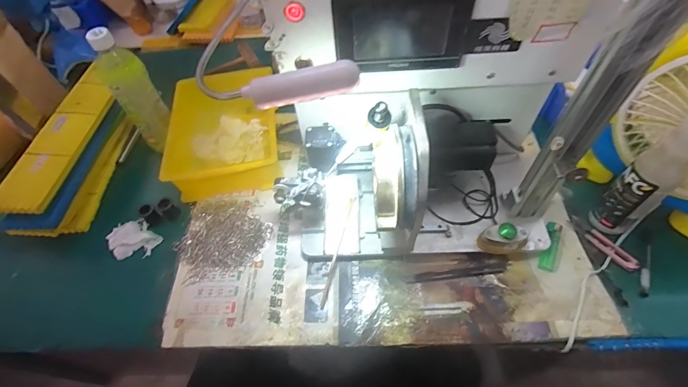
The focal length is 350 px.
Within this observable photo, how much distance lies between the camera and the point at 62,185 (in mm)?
515

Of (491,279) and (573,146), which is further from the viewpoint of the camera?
(491,279)

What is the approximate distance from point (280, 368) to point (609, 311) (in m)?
0.465

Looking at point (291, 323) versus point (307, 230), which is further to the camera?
point (307, 230)

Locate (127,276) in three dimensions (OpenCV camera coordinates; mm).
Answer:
(-318, 121, 517)

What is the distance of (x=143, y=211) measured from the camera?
54.5 cm

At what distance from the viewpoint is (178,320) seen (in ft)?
1.551

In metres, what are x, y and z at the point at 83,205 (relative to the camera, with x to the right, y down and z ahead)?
(-0.416, 0.019, 0.564)

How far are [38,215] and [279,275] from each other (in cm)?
35.4

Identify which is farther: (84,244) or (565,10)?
(84,244)

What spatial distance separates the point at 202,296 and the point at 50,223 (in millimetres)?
251

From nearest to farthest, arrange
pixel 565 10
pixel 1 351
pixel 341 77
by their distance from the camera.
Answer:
pixel 341 77 → pixel 565 10 → pixel 1 351

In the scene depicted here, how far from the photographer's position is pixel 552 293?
45.8cm

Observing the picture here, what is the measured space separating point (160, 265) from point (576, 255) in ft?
1.947

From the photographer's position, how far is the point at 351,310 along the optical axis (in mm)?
470

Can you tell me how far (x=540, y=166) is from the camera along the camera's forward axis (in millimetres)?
421

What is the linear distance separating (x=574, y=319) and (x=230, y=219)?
1.611 ft

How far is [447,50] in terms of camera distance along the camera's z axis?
37.7 cm

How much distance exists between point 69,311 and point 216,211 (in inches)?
9.36

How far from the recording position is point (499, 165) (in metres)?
0.569

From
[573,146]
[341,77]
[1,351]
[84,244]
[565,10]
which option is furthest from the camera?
[84,244]

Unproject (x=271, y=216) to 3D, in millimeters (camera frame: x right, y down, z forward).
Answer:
(-115, 36, 560)

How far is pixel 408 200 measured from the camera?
359 millimetres
